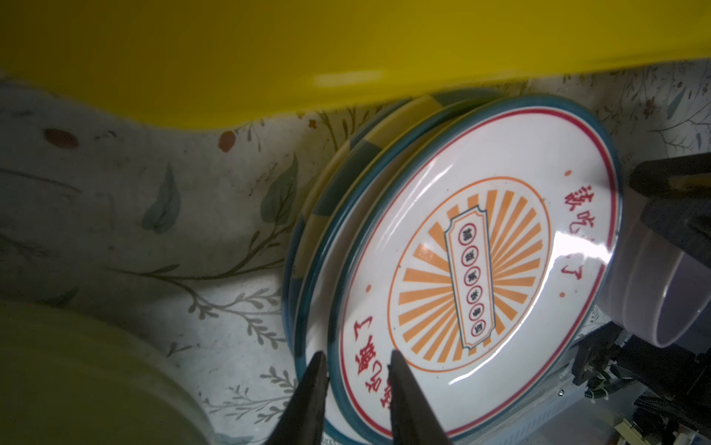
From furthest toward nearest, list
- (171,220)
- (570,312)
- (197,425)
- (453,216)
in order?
(570,312) > (453,216) > (171,220) > (197,425)

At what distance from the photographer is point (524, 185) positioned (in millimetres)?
140

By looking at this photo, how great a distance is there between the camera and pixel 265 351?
13.7 cm

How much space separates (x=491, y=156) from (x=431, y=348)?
0.11 metres

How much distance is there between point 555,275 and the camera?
0.18 m

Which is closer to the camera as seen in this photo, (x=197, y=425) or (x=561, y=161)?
(x=197, y=425)

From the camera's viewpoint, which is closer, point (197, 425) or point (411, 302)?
point (197, 425)

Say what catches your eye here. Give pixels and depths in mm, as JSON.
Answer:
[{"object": "striped plate", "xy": [338, 180], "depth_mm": 103}]

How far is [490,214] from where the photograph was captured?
139mm

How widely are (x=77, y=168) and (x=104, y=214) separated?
0.054 feet

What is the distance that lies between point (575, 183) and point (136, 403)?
0.21 meters

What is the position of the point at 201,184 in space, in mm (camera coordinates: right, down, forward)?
(-64, -15, 103)

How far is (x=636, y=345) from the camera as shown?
34.0 cm

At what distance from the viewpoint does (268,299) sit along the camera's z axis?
0.422 ft

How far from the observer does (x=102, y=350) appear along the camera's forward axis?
0.07 metres

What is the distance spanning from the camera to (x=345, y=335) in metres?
0.11

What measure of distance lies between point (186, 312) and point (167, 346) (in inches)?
0.69

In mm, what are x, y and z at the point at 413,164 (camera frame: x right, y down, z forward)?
(22, -21, 96)
